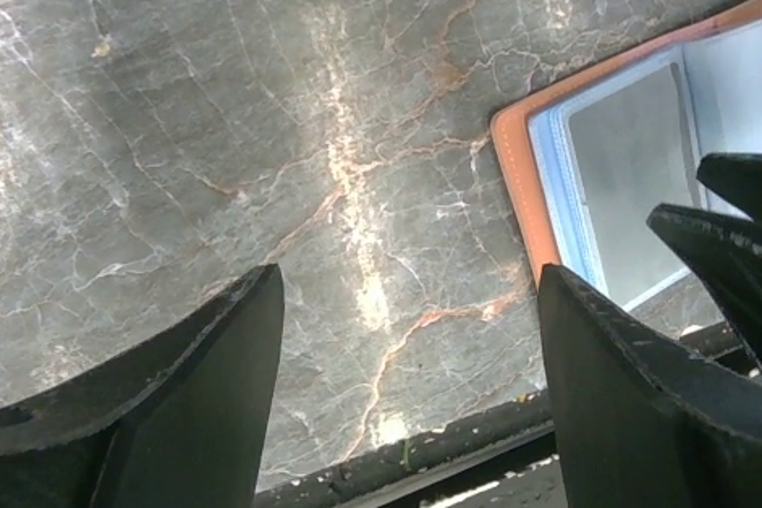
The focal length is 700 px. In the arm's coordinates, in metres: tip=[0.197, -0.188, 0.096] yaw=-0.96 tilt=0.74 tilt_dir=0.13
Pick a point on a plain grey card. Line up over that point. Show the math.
Plain grey card: at (633, 144)
Spot straight below the gripper: (307, 196)
Gap right in the image ≈ 0.121 m
Gap up in the image ≈ 0.011 m
Image right, in the arm's axes = (cos(yaw), sin(yaw)) = (cos(-0.96), sin(-0.96)) = (0.574, -0.819)
Image up, in the arm's axes = (-sin(yaw), cos(yaw)) = (0.819, 0.574)
Move = gap right × image right + gap up × image up = 0.121 × (0.574, -0.819) + 0.011 × (0.819, 0.574) = (0.078, -0.093) m
New position = tip + move = (0.197, -0.188) + (0.078, -0.093) = (0.275, -0.281) m
Distance to move = √(0.078² + (-0.093)²) = 0.121 m
Lined up before the move (within 0.02 m)? 0.121 ≥ 0.02, so no
